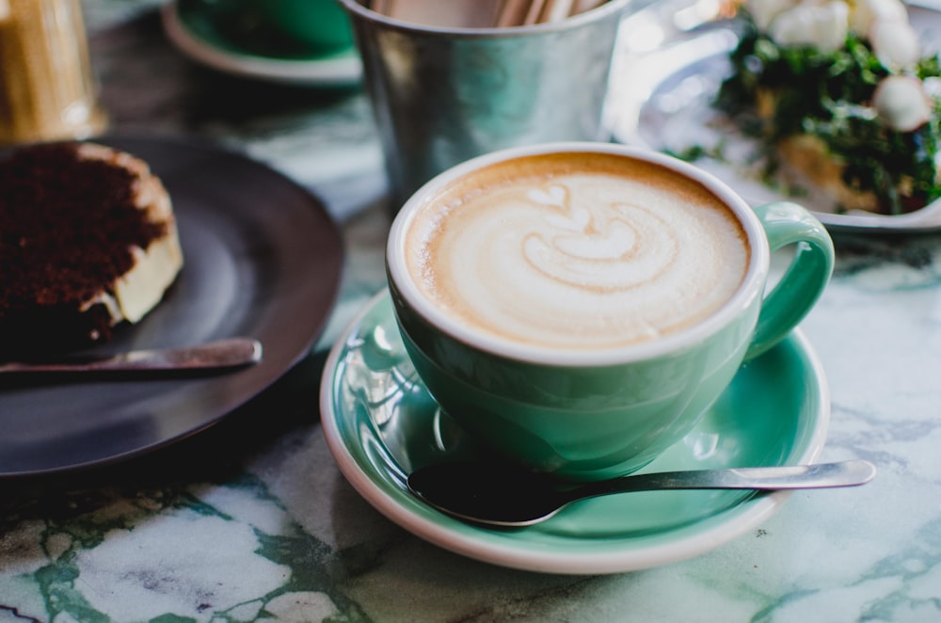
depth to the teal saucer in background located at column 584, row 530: 34.5 centimetres
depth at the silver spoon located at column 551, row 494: 35.4 centimetres
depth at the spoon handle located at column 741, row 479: 34.0 centimetres
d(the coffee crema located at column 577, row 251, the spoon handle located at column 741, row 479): 7.9 centimetres
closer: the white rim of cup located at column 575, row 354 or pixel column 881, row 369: The white rim of cup located at column 575, row 354
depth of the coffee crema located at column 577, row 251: 37.3 centimetres
